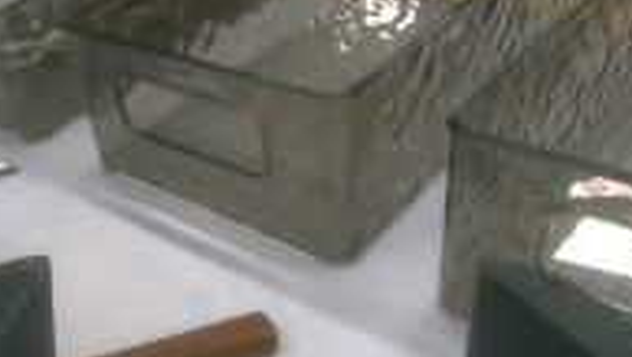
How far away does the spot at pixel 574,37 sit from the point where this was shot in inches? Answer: 11.6
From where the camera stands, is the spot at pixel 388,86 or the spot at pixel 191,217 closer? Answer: spot at pixel 388,86
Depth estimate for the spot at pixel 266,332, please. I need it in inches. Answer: 9.7
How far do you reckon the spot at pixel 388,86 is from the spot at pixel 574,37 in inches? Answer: 3.1
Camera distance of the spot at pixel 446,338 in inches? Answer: 10.1
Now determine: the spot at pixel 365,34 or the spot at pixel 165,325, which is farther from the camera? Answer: spot at pixel 365,34
